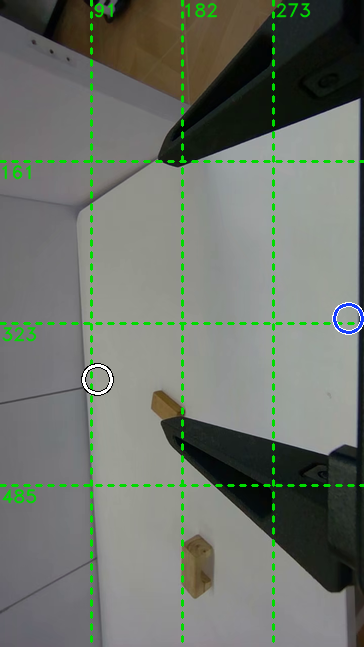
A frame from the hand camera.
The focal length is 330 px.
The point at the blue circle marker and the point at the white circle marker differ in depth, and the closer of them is the point at the blue circle marker.
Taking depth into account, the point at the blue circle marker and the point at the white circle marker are 52 cm apart.
